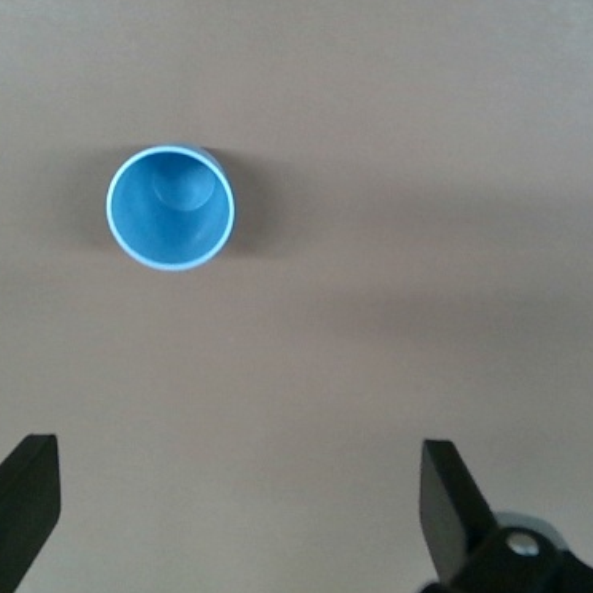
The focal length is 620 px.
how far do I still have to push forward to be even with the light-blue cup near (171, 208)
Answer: Close to 327 mm.
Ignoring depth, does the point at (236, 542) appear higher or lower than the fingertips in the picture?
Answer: In the picture, the point at (236, 542) appears lower than the fingertips.
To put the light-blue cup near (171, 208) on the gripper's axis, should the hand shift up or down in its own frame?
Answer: It's up.
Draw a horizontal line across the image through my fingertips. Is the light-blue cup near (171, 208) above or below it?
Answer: The light-blue cup near (171, 208) appears above the fingertips in the image.
